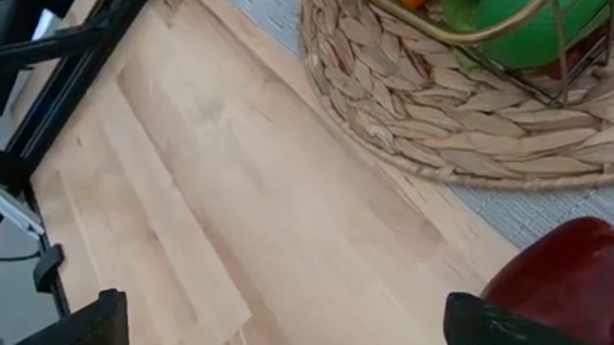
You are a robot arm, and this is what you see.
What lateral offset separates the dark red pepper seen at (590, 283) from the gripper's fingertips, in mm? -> 126 millimeters to the right, approximately.
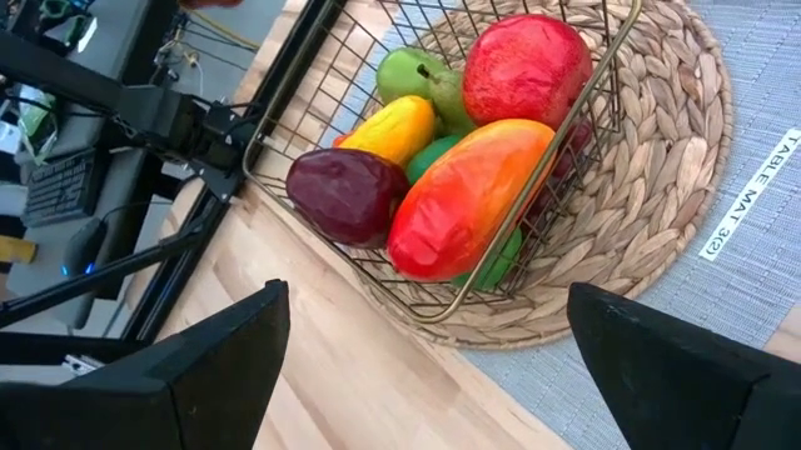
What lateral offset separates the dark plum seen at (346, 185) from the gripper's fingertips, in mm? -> 44 millimeters to the left, approximately.
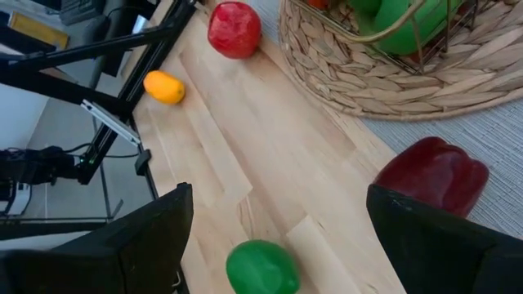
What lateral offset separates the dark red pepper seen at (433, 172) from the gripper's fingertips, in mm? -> 116 millimeters to the right, approximately.
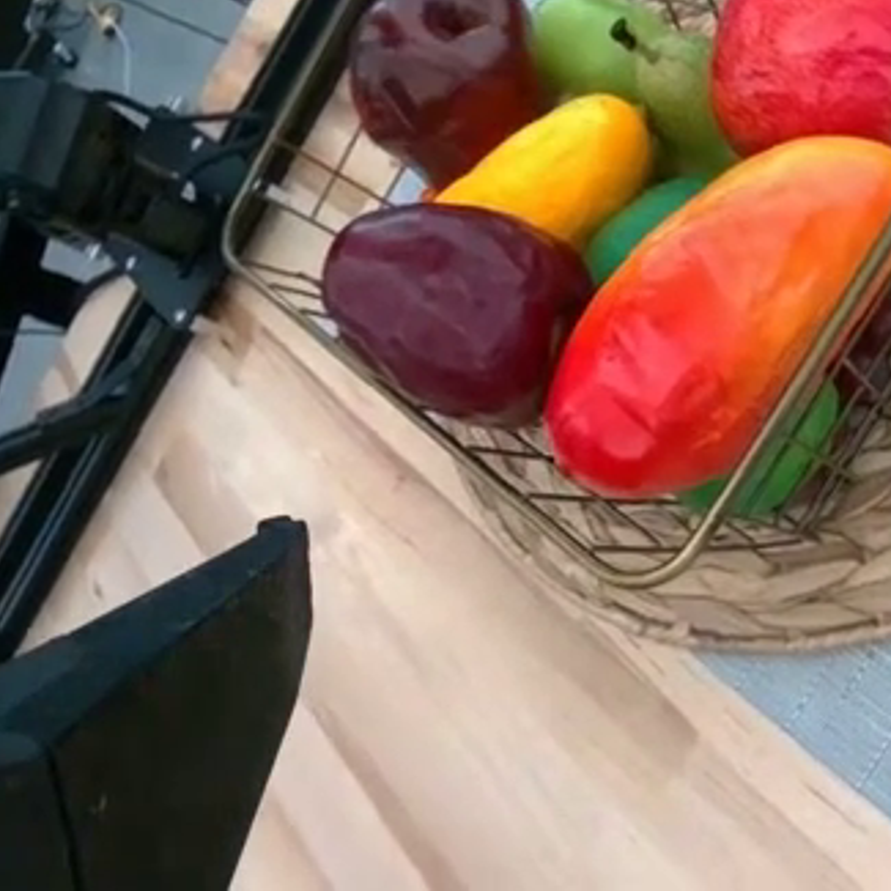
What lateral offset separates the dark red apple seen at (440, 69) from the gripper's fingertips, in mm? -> 52 millimeters to the left, approximately.
